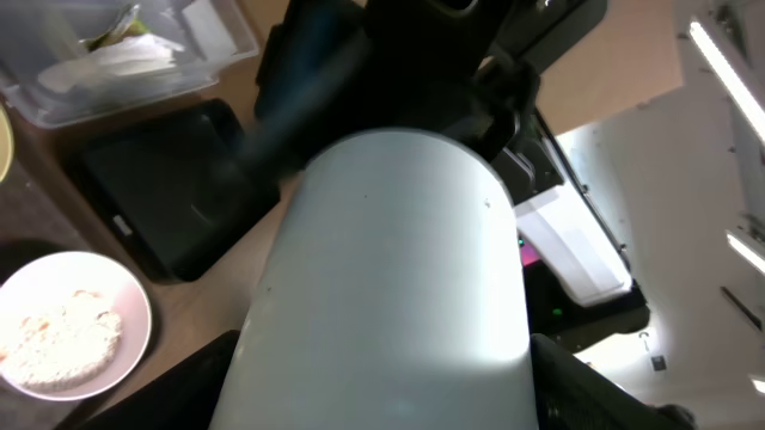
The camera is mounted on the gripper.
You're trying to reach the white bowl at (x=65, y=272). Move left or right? Left, judging by the image.
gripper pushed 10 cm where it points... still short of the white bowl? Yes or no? yes
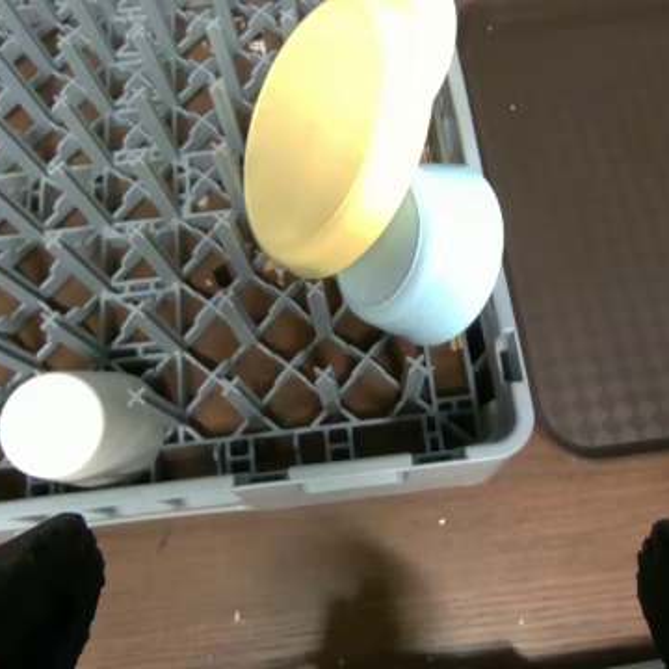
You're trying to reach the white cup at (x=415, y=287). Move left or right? Right, judging by the image.
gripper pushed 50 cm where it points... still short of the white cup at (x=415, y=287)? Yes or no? no
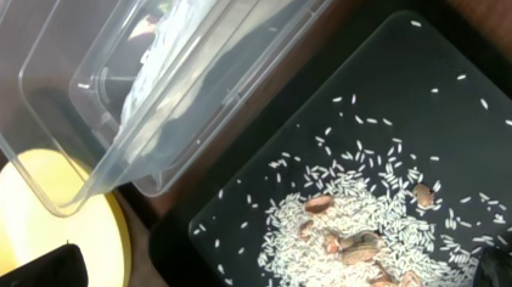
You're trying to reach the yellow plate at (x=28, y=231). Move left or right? Left, judging by the image.
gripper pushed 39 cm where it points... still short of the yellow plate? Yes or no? no
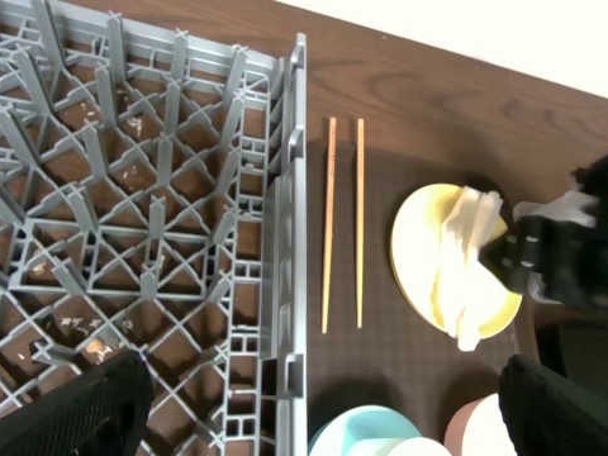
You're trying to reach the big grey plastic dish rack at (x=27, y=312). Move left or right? Left, judging by the image.
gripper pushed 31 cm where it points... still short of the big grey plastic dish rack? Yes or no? no
